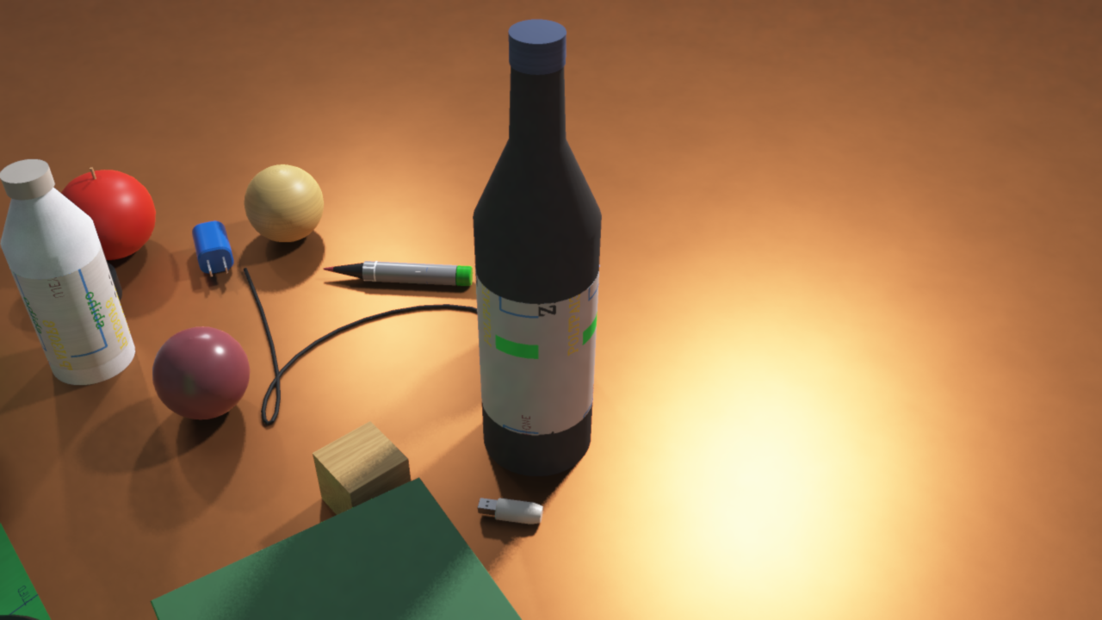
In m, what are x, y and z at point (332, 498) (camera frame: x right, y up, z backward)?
(-0.140, -0.120, -0.653)

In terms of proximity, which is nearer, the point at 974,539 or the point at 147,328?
the point at 974,539

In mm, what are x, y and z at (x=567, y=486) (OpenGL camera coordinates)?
(11, -118, -683)

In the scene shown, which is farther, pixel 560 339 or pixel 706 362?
pixel 706 362

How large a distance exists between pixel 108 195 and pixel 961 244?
728mm

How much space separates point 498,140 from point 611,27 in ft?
0.993

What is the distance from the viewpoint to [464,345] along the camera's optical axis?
0.792 metres

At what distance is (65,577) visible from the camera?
624 millimetres

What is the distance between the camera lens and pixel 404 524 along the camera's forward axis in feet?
1.990

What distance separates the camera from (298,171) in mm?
868

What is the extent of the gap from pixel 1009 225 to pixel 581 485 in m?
0.503

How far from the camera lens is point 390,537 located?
1.966 ft

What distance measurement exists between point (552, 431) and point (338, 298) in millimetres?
261

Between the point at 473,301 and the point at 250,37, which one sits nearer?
the point at 473,301

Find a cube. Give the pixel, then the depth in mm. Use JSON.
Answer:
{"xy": [359, 468], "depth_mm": 637}

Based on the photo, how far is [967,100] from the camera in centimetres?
111.1

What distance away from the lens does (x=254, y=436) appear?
0.716 meters

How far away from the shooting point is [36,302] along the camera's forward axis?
706mm
